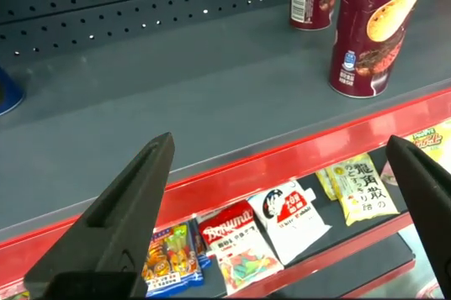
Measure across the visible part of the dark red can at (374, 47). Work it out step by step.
Physical size ≈ 6.0 cm
Edge pixels: (336, 41), (399, 51)
Size in the image = √((399 − 336)² + (51 − 41)²) = 64 px
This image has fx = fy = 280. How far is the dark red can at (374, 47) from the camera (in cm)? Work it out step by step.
Distance from the camera = focal length × physical size / size in the image = 280 × 6.0 / 64 = 26.2 cm
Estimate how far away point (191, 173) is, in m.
0.247
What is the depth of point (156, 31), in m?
0.429
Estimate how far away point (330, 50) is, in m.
0.368
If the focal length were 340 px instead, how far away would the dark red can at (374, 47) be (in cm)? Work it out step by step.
Distance from the camera = focal length × physical size / size in the image = 340 × 6.0 / 64 = 31.9 cm
